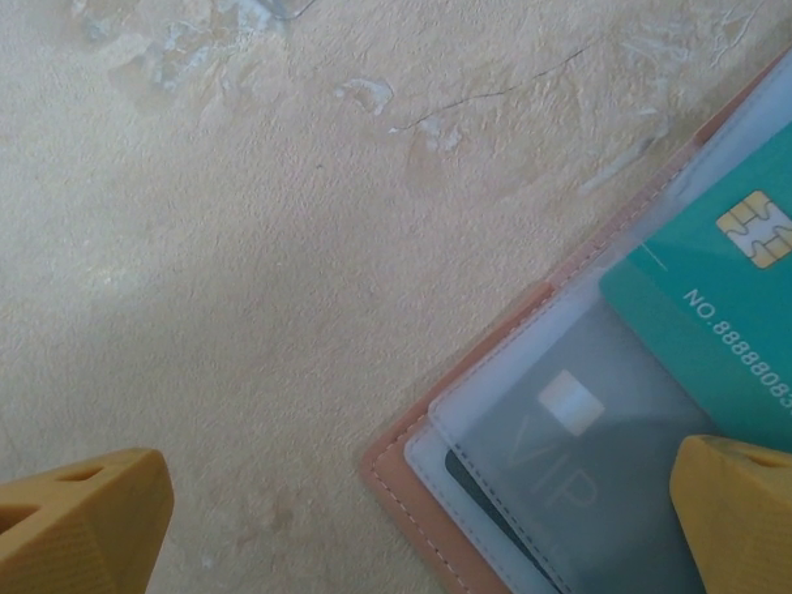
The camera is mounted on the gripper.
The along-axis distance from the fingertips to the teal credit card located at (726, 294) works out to 0.9 cm.
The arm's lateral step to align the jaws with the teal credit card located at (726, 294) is 5.4 cm right.
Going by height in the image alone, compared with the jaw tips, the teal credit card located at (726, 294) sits higher.
